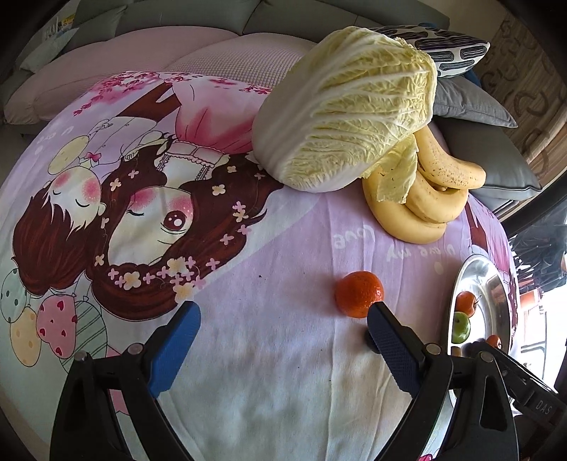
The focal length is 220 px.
Between point (192, 251) and point (334, 201), which is at greater depth?
Options: point (192, 251) | point (334, 201)
point (334, 201)

Tell me the distance between point (456, 314) and point (192, 251).
Options: 0.565 meters | 2.417 meters | 1.169 meters | 0.273 meters
0.273 meters

Please tell me the depth of point (245, 237) as seen from the camera.
Options: 0.247 meters | 0.176 meters
0.176 meters

What's the depth to point (270, 110)?
Options: 1.132 meters | 0.566 meters | 0.142 meters | 0.283 meters
0.142 meters

Of point (102, 234) and point (456, 314), which has the smaller depth?
Options: point (456, 314) | point (102, 234)
point (102, 234)

For this image, determine the depth of point (238, 382).
Options: 0.200 meters | 0.459 meters | 0.303 meters | 0.132 meters
0.132 meters

dist point (238, 382) to point (334, 201)?
Options: 0.048 meters | 0.184 meters | 0.094 meters | 0.024 meters
0.184 meters

need distance point (102, 234) to point (245, 237)
Options: 0.079 meters | 0.134 meters
0.134 meters

